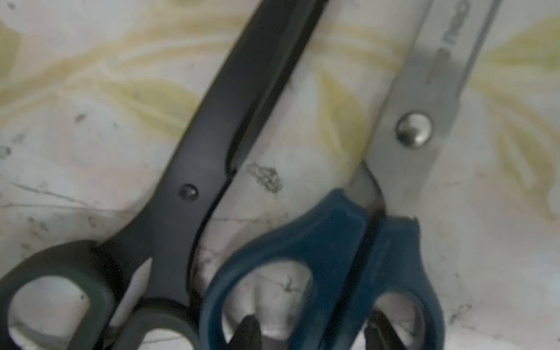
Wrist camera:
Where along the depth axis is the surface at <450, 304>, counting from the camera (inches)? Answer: The camera is 3.6 inches from the surface at <450, 304>.
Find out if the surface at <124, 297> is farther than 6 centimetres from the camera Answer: yes
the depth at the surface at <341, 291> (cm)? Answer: 8.6 centimetres from the camera.
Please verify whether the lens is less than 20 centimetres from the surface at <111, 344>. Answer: yes
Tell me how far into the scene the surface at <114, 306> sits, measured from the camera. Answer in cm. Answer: 10.3 centimetres.
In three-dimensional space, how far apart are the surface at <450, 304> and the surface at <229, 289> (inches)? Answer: The distance is about 2.5 inches.
